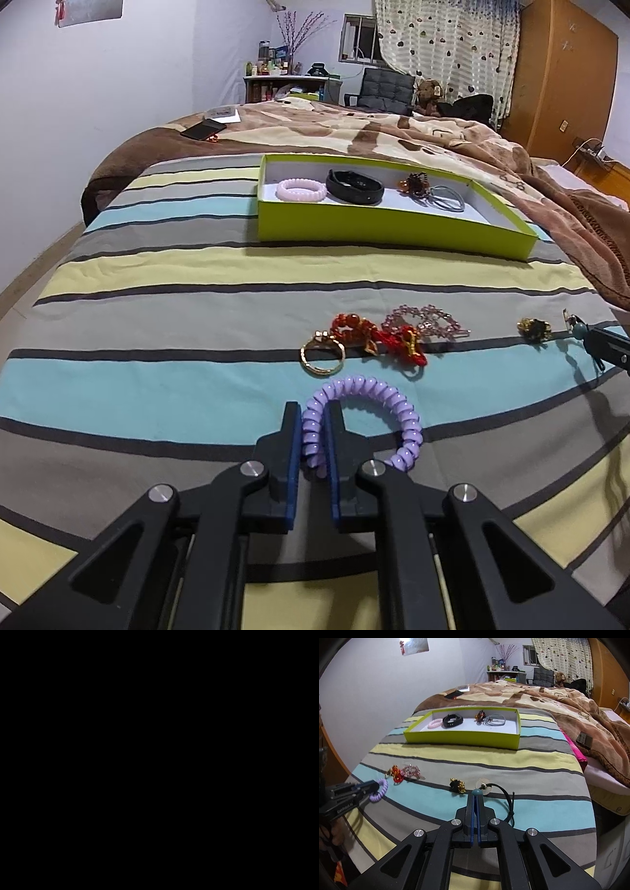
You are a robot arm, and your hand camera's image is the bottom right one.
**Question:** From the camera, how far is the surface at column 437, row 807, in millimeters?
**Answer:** About 148 mm.

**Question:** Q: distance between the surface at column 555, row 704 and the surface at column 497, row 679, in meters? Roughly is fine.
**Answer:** About 2.08 m.

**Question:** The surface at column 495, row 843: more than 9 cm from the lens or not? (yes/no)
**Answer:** No.

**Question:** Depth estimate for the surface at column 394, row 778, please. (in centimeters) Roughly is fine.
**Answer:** About 18 cm.

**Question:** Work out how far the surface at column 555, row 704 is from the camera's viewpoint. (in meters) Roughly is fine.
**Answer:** About 0.60 m.

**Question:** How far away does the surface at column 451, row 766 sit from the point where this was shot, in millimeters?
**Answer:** About 200 mm.

